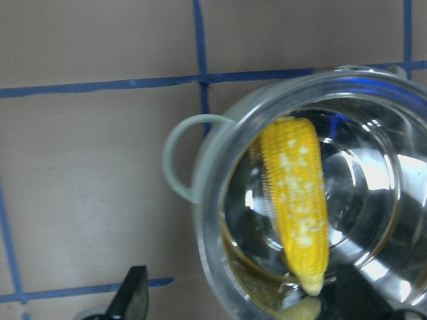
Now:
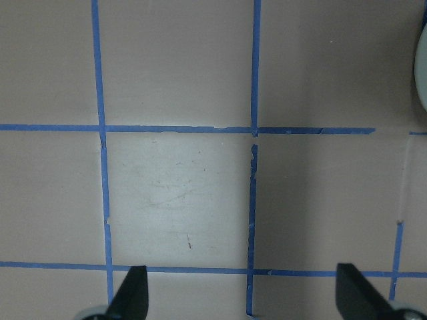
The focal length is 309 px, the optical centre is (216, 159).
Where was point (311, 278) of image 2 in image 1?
out of view
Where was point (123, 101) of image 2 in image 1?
out of view
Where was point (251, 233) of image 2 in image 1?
out of view
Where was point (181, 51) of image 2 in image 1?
out of view
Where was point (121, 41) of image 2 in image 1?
out of view
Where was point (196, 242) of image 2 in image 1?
out of view
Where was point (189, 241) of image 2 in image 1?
out of view
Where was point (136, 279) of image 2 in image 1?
on the gripper
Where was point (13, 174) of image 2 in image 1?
out of view
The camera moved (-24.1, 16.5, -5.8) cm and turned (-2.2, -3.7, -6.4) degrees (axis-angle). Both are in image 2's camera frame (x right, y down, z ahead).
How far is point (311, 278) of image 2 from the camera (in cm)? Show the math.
Match in image 1: out of view, so can't triangulate
Estimated depth: about 51.3 cm
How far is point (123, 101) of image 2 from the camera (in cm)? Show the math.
Match in image 1: out of view, so can't triangulate
Estimated depth: about 47.2 cm
